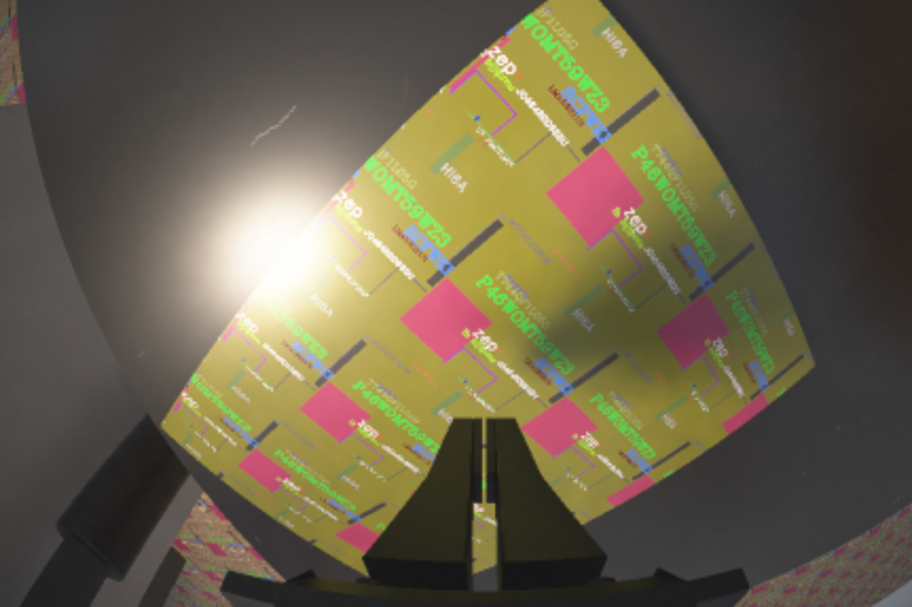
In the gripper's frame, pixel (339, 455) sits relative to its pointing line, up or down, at 4.3 cm down.
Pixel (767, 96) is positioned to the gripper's right.
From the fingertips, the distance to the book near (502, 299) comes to 4.0 cm.
